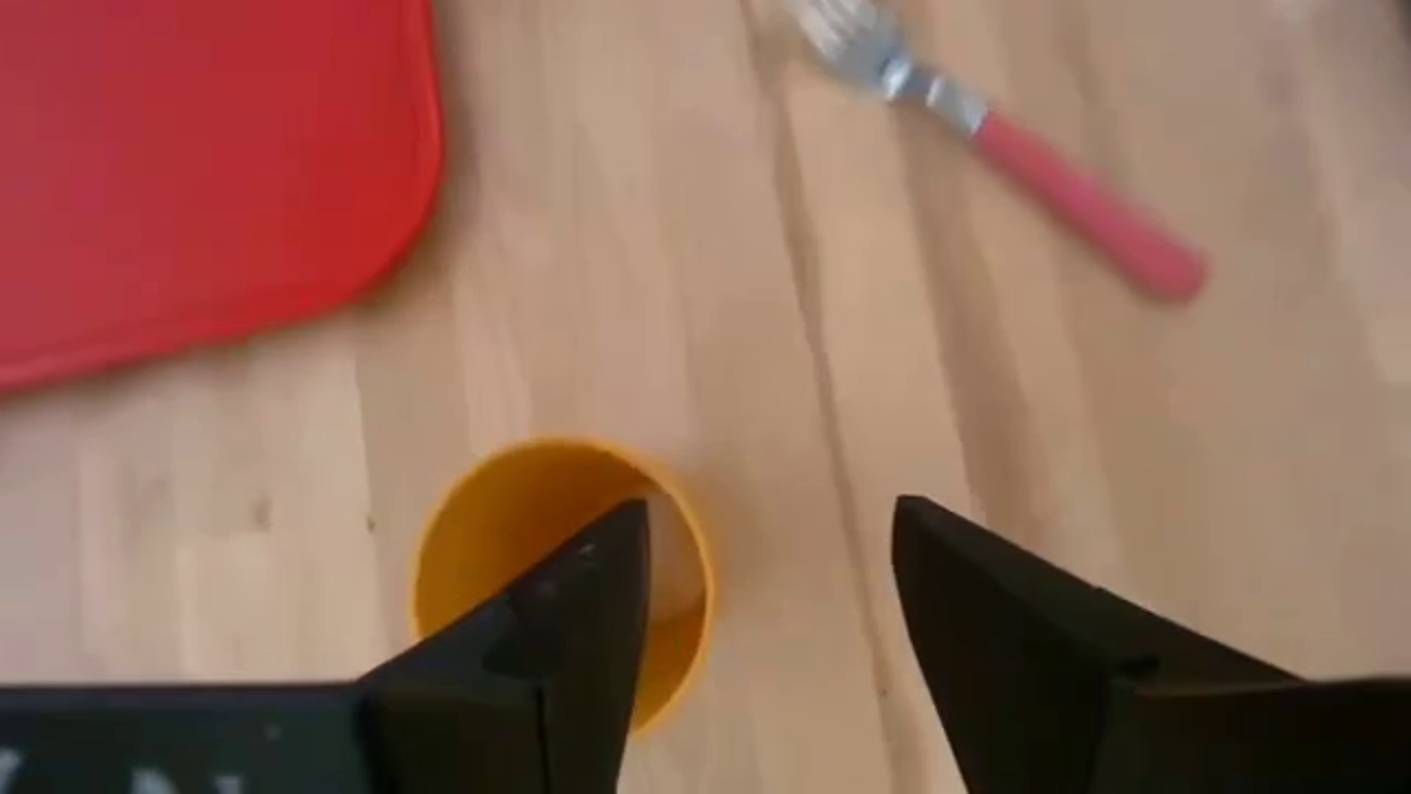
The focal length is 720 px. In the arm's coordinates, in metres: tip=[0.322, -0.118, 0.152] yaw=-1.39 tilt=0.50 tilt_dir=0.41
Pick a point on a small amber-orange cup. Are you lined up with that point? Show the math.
Small amber-orange cup: at (499, 526)
Where the gripper would land: (794, 512)
Gap right in the picture ≈ -0.093 m
Gap up in the picture ≈ -0.003 m
Picture right, in the arm's axes = (cos(yaw), sin(yaw)) = (cos(-1.39), sin(-1.39)) = (0.180, -0.984)
Picture up, in the arm's axes = (-sin(yaw), cos(yaw)) = (0.984, 0.180)
Move = gap right · picture right + gap up · picture up = -0.093 · (0.180, -0.984) + (-0.003) · (0.984, 0.180) = (-0.020, 0.091) m
New position = tip + move = (0.322, -0.118) + (-0.020, 0.091) = (0.302, -0.027) m
Distance to move = √((-0.020)² + 0.091²) = 0.093 m
Lined up (within 0.02 m)? 0.093 ≥ 0.02, so no
